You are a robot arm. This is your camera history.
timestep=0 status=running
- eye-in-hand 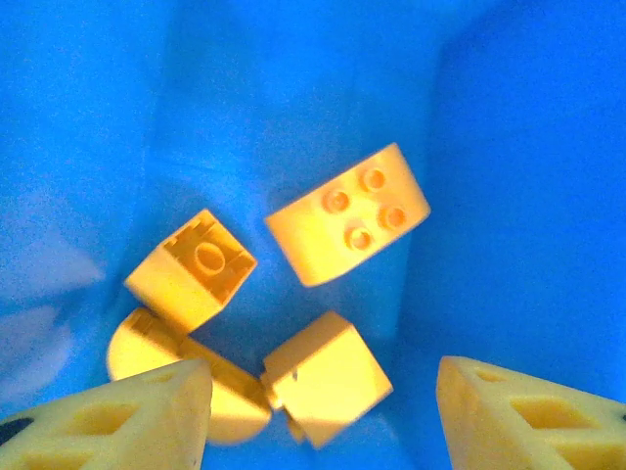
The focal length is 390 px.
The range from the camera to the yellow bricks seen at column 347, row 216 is 14.1 cm.
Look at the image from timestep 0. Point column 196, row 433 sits 8.3 cm from the camera.
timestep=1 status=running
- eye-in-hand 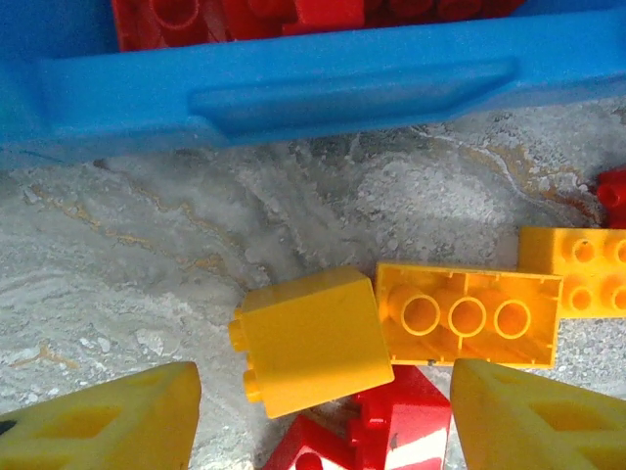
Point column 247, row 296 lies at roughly 13.1 cm from the camera.
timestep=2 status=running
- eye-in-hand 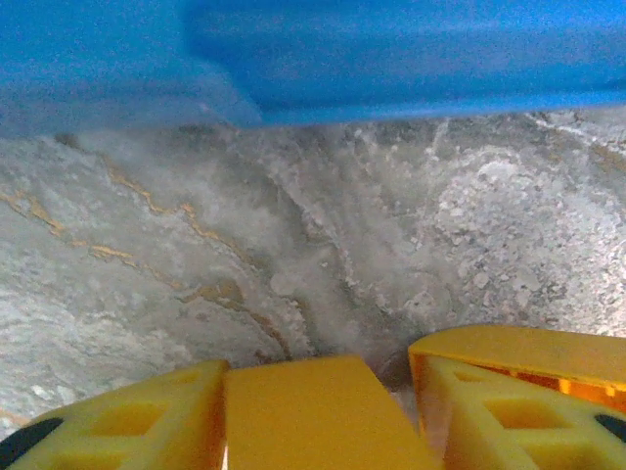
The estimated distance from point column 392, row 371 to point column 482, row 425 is 4.0 cm.
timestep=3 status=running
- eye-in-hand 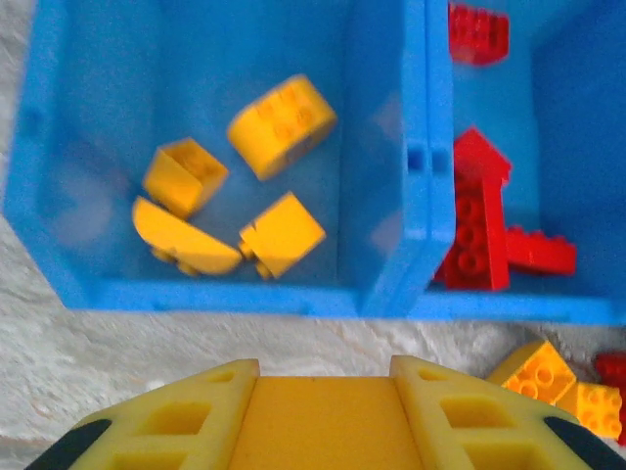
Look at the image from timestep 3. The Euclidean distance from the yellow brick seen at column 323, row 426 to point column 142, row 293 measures 14.0 cm.
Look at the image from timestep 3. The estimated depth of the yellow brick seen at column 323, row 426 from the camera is 7.1 cm.
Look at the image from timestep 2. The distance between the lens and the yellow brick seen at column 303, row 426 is 6.7 cm.
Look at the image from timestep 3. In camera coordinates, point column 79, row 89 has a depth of 15.5 cm.
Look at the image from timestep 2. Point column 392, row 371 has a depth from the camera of 10.0 cm.
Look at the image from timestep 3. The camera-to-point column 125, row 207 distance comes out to 21.0 cm.
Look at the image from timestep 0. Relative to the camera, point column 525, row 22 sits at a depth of 13.9 cm.
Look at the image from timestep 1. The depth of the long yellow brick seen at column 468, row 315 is 12.7 cm.
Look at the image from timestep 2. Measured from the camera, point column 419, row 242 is 9.6 cm away.
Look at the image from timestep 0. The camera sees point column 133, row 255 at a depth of 15.7 cm.
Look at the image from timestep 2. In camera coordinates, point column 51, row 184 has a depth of 8.7 cm.
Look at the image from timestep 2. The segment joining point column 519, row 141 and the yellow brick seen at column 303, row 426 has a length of 8.3 cm.
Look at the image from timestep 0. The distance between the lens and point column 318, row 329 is 16.5 cm.
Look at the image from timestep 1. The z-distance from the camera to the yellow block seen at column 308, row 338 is 10.8 cm.
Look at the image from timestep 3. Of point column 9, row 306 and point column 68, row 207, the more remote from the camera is point column 9, row 306.
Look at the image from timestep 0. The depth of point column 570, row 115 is 11.3 cm.
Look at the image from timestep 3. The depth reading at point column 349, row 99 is 25.1 cm.
